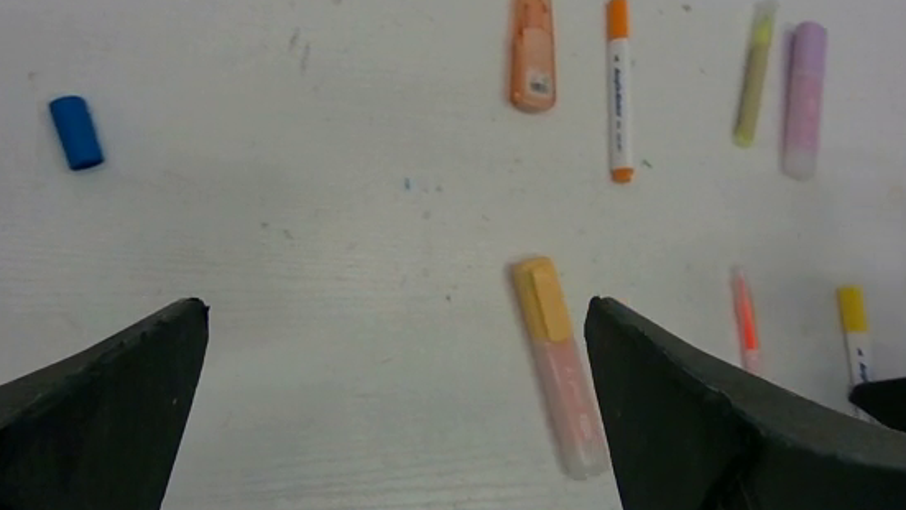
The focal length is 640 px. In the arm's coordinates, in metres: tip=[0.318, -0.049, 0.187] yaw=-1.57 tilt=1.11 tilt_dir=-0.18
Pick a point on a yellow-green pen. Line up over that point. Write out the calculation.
Yellow-green pen: pixel (767, 10)
Going straight down, the gripper lands at: (290, 327)
Offset right in the image ~ 0.331 m
Offset up in the image ~ 0.234 m
Image right, in the arm's axes = (cos(yaw), sin(yaw)) = (cos(-1.57), sin(-1.57)) = (0.001, -1.000)
Image up, in the arm's axes = (-sin(yaw), cos(yaw)) = (1.000, 0.001)
Move = offset right * image right + offset up * image up = 0.331 * (0.001, -1.000) + 0.234 * (1.000, 0.001) = (0.234, -0.331) m
New position = tip + move = (0.318, -0.049) + (0.234, -0.331) = (0.552, -0.380) m
Distance to move = sqrt(0.234**2 + (-0.331)**2) = 0.405 m
Lined up to begin with (within 0.02 m)? 0.405 >= 0.02, so no
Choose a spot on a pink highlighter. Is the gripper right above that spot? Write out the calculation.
Pink highlighter: pixel (811, 37)
Going straight down, the gripper lands at: (290, 327)
Offset right in the image ~ 0.357 m
Offset up in the image ~ 0.212 m
Image right, in the arm's axes = (cos(yaw), sin(yaw)) = (cos(-1.57), sin(-1.57)) = (0.001, -1.000)
Image up, in the arm's axes = (-sin(yaw), cos(yaw)) = (1.000, 0.001)
Move = offset right * image right + offset up * image up = 0.357 * (0.001, -1.000) + 0.212 * (1.000, 0.001) = (0.212, -0.357) m
New position = tip + move = (0.318, -0.049) + (0.212, -0.357) = (0.530, -0.406) m
Distance to move = sqrt(0.212**2 + (-0.357)**2) = 0.415 m
Lined up (within 0.02 m)? 0.415 >= 0.02, so no
